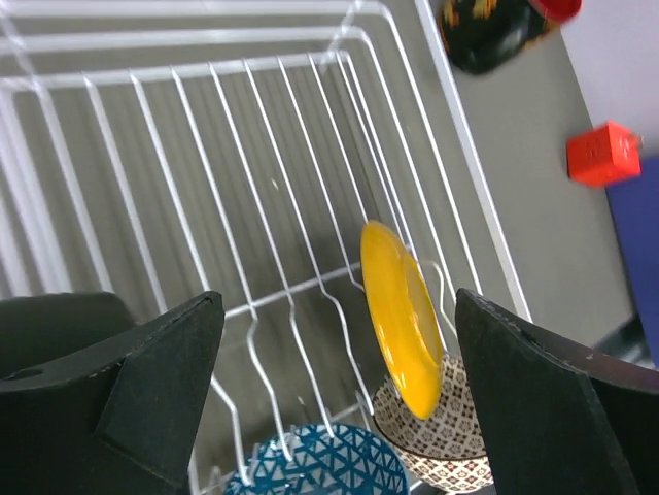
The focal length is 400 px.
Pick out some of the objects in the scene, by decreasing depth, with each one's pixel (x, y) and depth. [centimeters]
red cube: [607, 155], 50.8 cm
dark jar: [479, 36], 43.5 cm
brown speckled bowl: [446, 451], 32.1 cm
white wire dish rack: [155, 156], 31.2 cm
blue patterned bowl: [357, 461], 29.1 cm

